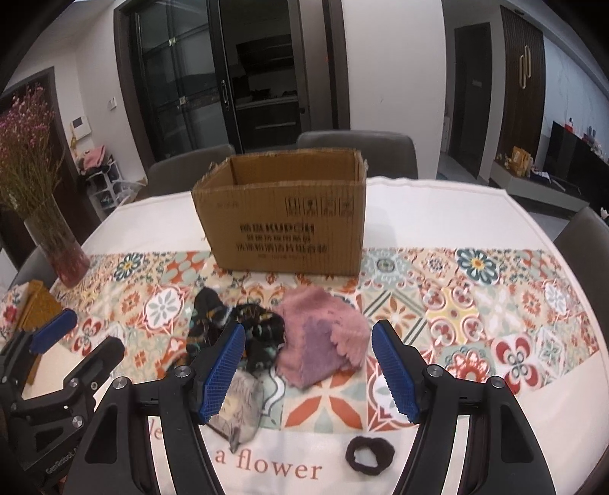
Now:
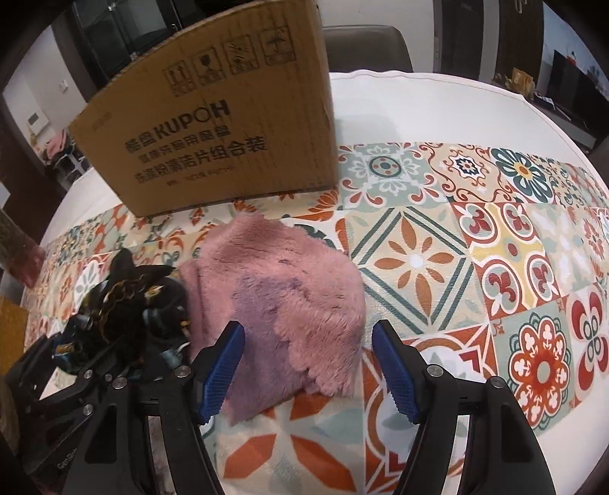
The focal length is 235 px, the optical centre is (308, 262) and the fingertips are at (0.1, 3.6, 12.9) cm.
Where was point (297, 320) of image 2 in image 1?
[342, 334]
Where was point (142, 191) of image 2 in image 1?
[236, 254]
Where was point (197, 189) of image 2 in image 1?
[276, 263]
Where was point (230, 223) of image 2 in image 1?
[299, 289]
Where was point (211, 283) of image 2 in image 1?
[290, 318]
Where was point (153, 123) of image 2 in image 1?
[266, 221]
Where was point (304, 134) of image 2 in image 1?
[347, 249]
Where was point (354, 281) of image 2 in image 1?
[365, 324]
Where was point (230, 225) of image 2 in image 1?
[301, 290]
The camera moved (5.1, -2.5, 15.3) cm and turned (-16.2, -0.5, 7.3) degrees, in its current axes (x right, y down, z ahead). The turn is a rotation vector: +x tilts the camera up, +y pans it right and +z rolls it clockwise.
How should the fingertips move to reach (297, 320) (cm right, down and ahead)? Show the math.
Match in image 1: (342, 334)
Lens distortion: too large to triangulate
Depth ≈ 10.8 cm
Right of the camera = (x - centre x) × depth / focal length = (297 - 308) × 10.8 / 235 = -0.5 cm
Down from the camera = (y - centre y) × depth / focal length = (320 - 262) × 10.8 / 235 = 2.7 cm
From the fingertips = (right, down, depth) - fingertips = (-0.5, 2.7, 10.8) - (0.1, 3.6, 12.9) = (-0.6, -0.9, -2.1) cm
Would closing now pinch that exact spot? maybe
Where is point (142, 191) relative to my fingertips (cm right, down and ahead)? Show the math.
Match in image 1: (236, 254)
Lens distortion: too large to triangulate
Depth ≈ 18.3 cm
Right of the camera ≈ -16.4 cm
Down from the camera ≈ -7.0 cm
From the fingertips = (right, down, depth) - fingertips = (-16.4, -7.0, 18.3) - (0.1, 3.6, 12.9) = (-16.5, -10.6, 5.4) cm
Would closing now pinch that exact spot? no
